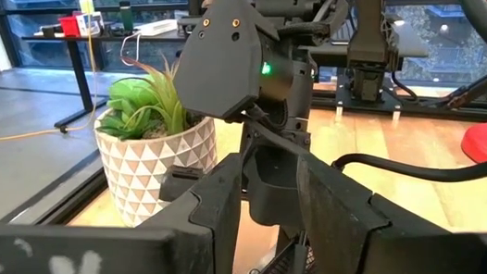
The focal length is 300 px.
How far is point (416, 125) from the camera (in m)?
0.560
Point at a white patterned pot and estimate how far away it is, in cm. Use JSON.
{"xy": [137, 159], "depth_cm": 29.6}
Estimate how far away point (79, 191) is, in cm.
39.1
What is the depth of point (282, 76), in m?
0.207
